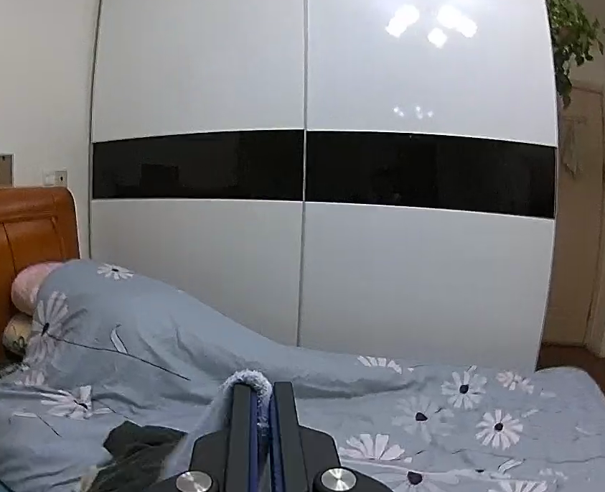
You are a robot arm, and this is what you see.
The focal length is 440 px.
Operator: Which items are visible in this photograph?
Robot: The photograph shows a bed with floral bedding and a wooden headboard, a large wardrobe, a green plant, a door, dark fabric and a gripper holding a light-coloured cloth.
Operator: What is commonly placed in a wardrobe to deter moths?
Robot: Cedar blocks or lavender sachets.
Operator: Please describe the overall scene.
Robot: The scene is a bedroom in which a bed is covered with greyish-blue bedding patterned with white flowers. A glossy white wardrobe with a dark horizontal band stands behind the bed, and green foliage hangs near a door on the right. In the foreground, a black gripper holds a light-coloured, fuzzy-edged cloth above the bed.
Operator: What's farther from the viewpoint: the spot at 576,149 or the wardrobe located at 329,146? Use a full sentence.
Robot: Looking at the spot at 576,149 and the wardrobe located at 329,146, the one further back is the spot at 576,149.
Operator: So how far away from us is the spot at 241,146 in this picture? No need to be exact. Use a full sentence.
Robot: The spot at 241,146 is at a depth of 184 centimeters.
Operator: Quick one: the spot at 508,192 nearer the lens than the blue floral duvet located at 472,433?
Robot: No
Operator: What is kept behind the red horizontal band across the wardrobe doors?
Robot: The band is black, and nothing behind it is visible.
